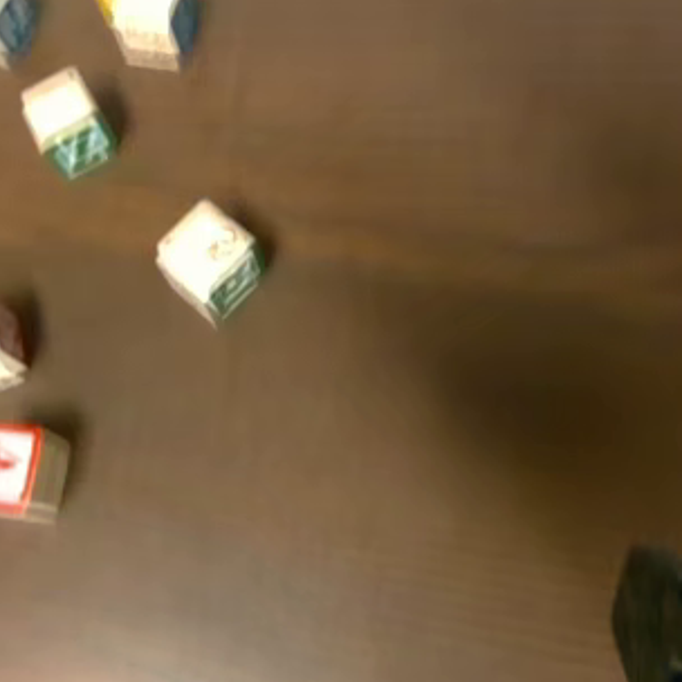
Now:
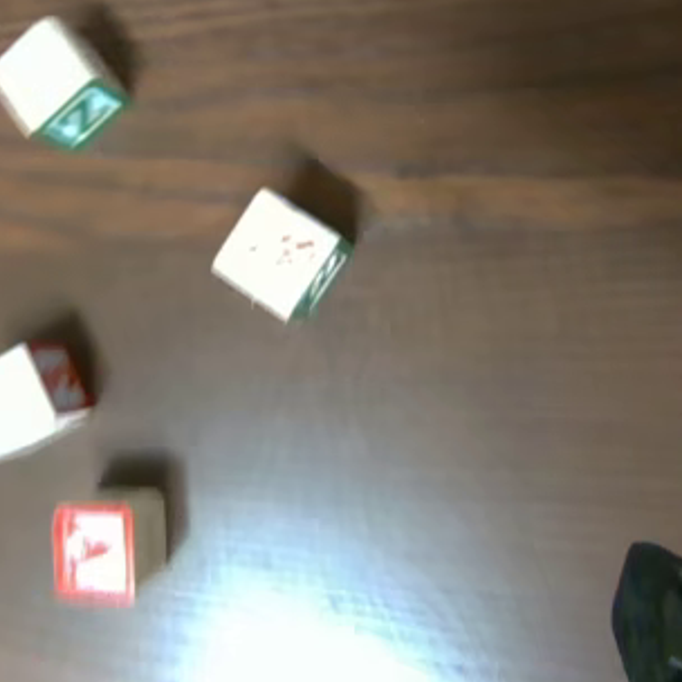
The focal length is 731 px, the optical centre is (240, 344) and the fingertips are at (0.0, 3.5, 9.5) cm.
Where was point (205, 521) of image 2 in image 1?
[102, 470]
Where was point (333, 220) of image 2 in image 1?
[252, 231]
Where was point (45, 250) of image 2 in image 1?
[22, 243]
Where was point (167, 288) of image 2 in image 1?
[113, 283]
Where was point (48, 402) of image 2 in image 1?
out of view
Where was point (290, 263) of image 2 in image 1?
[216, 258]
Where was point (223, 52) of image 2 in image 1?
[196, 124]
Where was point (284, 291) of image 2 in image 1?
[204, 277]
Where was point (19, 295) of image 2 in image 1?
out of view
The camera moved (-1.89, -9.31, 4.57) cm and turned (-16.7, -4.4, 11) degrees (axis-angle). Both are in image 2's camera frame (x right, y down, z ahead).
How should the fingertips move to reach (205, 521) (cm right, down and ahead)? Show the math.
Same point in image 1: (102, 470)
Lens distortion: small
Without the rotation = (102, 470) rotated by (16.7, 4.4, -11) degrees = (166, 274)
Disparity in y = 274 - 521 = -247 px
Pixels from centre = 274 - 344 = -70 px
Depth = (focal length * move down - pixels from centre * move ahead) / disparity = (731 * (-9.31) - (-70) * 4.57) / (-247) = (-6805.61 - (-319.9)) / (-247) = -6485.71 / (-247) = 26.3 cm
Right of the camera = (x - centre x) * depth / focal length = (205 - 240) * 26.3 / 731 = -1.3 cm
Down from the camera = (y - centre y) * depth / focal length = (521 - 344) * 26.3 / 731 = 6.4 cm
From the fingertips = (right, down, depth) - fingertips = (-1.3, 6.4, 26.3) - (0.0, 3.5, 9.5) = (-1.3, 2.9, 16.8) cm
If I closed now, would that point be between the fingertips? no
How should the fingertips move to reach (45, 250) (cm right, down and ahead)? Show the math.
Same point in image 1: (22, 243)
Lens distortion: small
Without the rotation = (22, 243) rotated by (16.7, 4.4, -11) degrees = (30, 59)
Disparity in y = 59 - 250 = -191 px
Pixels from centre = 59 - 344 = -285 px
Depth = (focal length * move down - pixels from centre * move ahead) / disparity = (731 * (-9.31) - (-285) * 4.57) / (-191) = (-6805.61 - (-1302.45)) / (-191) = -5503.16 / (-191) = 28.8 cm
Right of the camera = (x - centre x) * depth / focal length = (45 - 240) * 28.8 / 731 = -7.7 cm
Down from the camera = (y - centre y) * depth / focal length = (250 - 344) * 28.8 / 731 = -3.7 cm
From the fingertips = (right, down, depth) - fingertips = (-7.7, -3.7, 28.8) - (0.0, 3.5, 9.5) = (-7.7, -7.2, 19.3) cm
If I closed now, would that point be between the fingertips? no
